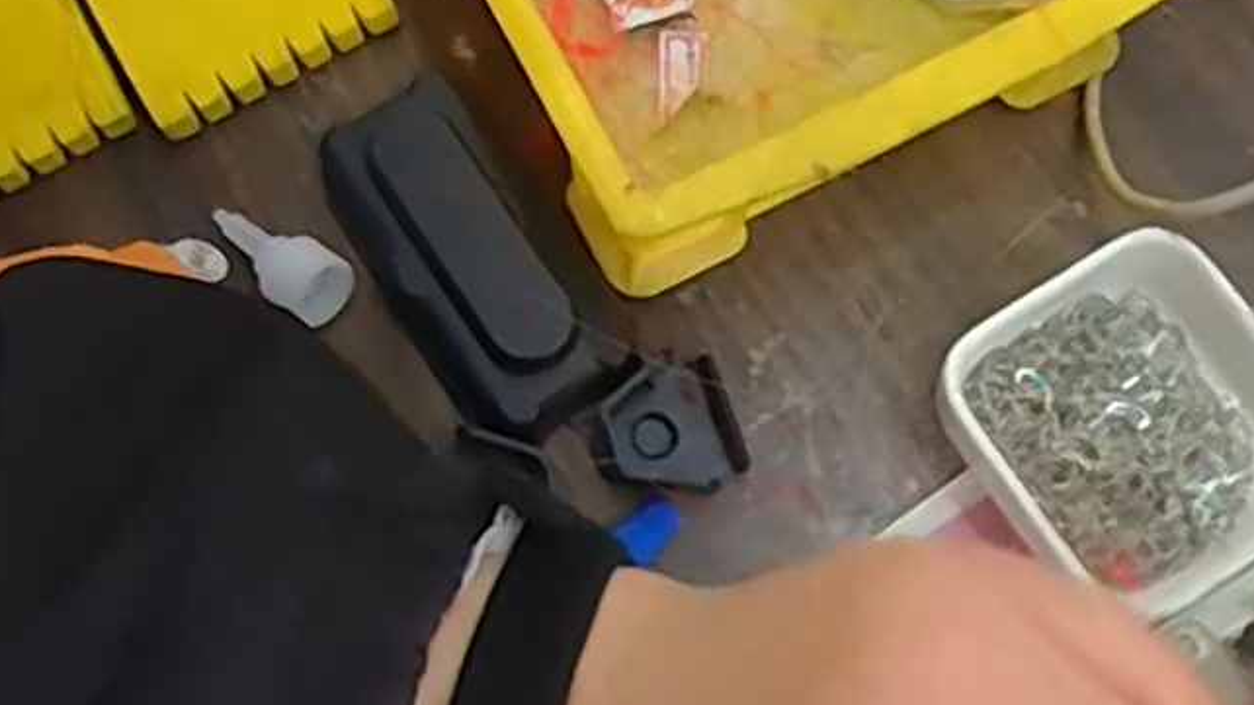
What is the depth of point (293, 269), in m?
0.34
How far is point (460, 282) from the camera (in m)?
0.33
